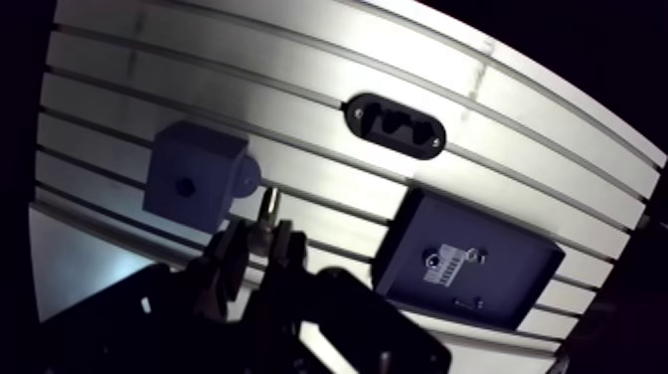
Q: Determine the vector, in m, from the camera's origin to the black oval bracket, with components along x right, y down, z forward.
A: (0.055, -0.065, 0.335)
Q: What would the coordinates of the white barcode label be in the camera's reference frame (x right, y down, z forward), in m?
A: (0.130, 0.090, 0.425)
